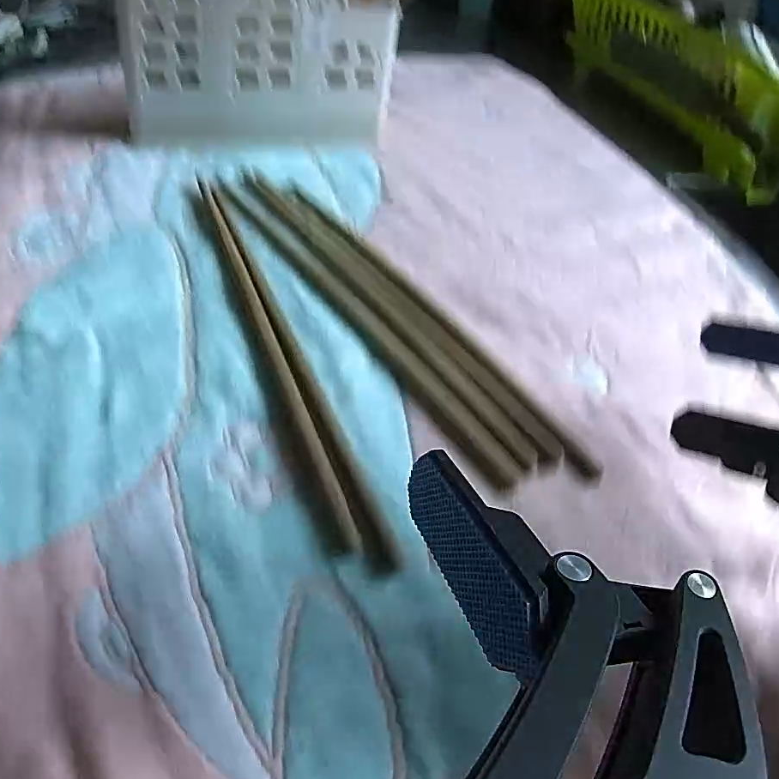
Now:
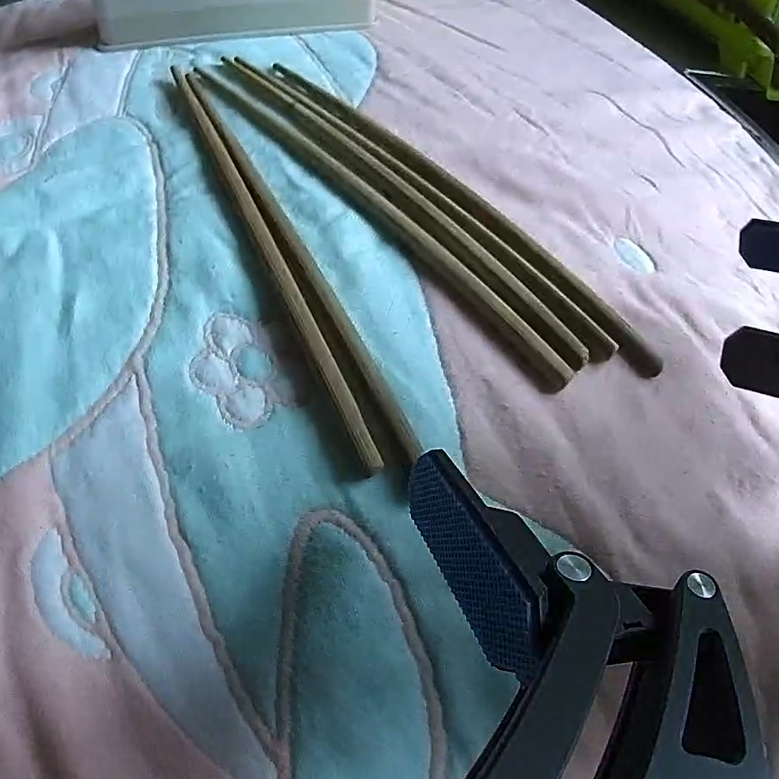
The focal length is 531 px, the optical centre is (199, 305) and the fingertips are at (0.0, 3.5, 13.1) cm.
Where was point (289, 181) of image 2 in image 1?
[300, 304]
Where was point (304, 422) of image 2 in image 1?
[301, 508]
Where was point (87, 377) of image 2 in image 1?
[125, 465]
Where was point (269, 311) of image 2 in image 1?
[276, 416]
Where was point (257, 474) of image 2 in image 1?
[263, 548]
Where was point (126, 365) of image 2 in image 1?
[158, 457]
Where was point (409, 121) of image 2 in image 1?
[406, 246]
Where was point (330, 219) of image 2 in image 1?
[331, 340]
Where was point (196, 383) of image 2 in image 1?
[215, 474]
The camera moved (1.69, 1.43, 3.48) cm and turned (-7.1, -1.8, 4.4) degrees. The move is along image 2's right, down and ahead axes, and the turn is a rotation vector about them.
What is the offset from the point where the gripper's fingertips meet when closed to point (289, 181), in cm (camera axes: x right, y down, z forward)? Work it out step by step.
In image 1: (300, 304)
Lens distortion: too large to triangulate
Estimated depth ~ 20.7 cm
Right of the camera ~ 3.6 cm
Down from the camera ~ -5.0 cm
From the fingertips = (right, down, depth) - fingertips = (3.6, -5.0, 20.7) - (0.0, 3.5, 13.1) = (3.6, -8.5, 7.6) cm
Between the fingers? no
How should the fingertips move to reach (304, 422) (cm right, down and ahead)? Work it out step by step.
In image 1: (301, 508)
Lens distortion: too large to triangulate
Estimated depth ~ 14.5 cm
Right of the camera ~ 3.0 cm
Down from the camera ~ 3.3 cm
From the fingertips = (right, down, depth) - fingertips = (3.0, 3.3, 14.5) - (0.0, 3.5, 13.1) = (3.0, -0.2, 1.4) cm
Between the fingers? maybe
